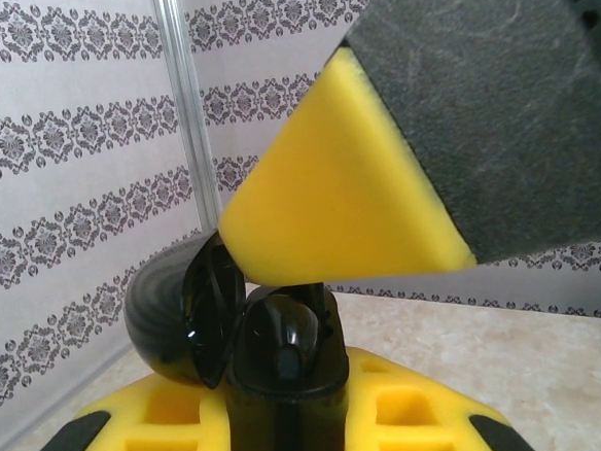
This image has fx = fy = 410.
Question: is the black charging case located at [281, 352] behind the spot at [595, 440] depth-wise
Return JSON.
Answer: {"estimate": false}

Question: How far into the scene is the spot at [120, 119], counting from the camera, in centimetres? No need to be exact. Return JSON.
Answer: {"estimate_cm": 65}

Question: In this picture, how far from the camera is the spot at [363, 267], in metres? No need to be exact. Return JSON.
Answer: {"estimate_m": 0.06}

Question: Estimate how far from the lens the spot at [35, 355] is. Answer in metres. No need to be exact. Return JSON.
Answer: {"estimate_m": 0.53}

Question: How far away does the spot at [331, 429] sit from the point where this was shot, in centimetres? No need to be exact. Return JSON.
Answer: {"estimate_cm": 6}

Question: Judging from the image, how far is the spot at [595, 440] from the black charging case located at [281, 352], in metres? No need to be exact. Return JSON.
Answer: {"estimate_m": 0.48}

